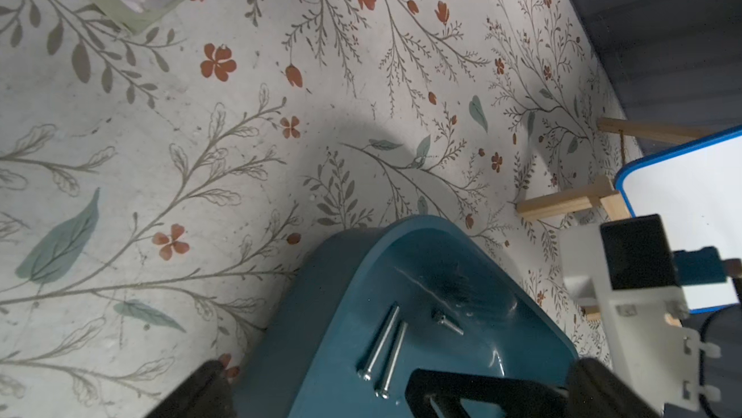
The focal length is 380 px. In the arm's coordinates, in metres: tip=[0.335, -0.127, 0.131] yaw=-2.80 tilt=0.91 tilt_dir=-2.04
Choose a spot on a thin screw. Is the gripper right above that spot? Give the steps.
Thin screw: at (401, 331)
Going straight down, the gripper lands at: (227, 298)
Offset right in the image ≈ 0.108 m
Offset up in the image ≈ -0.034 m
Image right, in the arm's axes = (cos(yaw), sin(yaw)) = (cos(-2.80), sin(-2.80)) = (-0.942, -0.335)
Image up, in the arm's axes = (-sin(yaw), cos(yaw)) = (0.335, -0.942)
Move = offset right × image right + offset up × image up = 0.108 × (-0.942, -0.335) + (-0.034) × (0.335, -0.942) = (-0.113, -0.004) m
Goal = tip + move = (0.335, -0.127) + (-0.113, -0.004) = (0.222, -0.131) m
Distance to move = √((-0.113)² + (-0.004)²) = 0.113 m
Lined up (within 0.02 m)? 0.113 ≥ 0.02, so no
